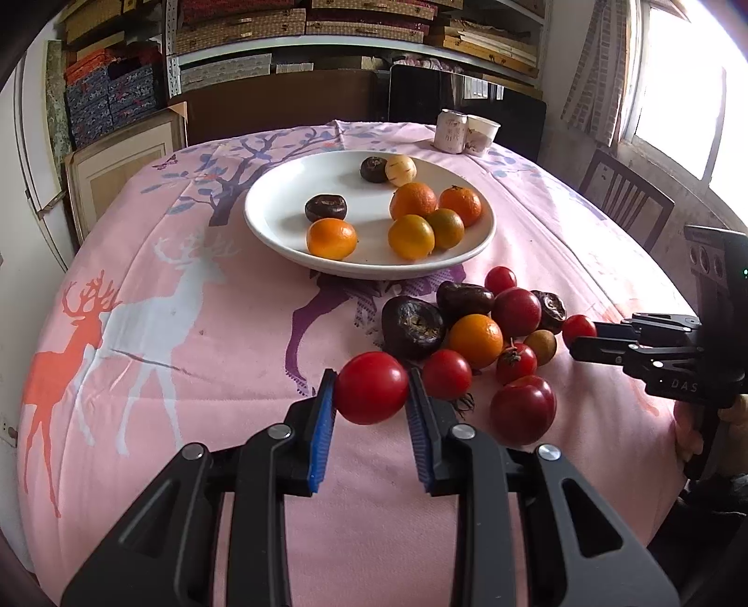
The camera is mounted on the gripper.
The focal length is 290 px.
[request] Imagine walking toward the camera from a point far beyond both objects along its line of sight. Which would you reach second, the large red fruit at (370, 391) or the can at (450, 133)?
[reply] the large red fruit
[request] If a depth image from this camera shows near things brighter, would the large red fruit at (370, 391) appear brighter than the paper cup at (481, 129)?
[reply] yes
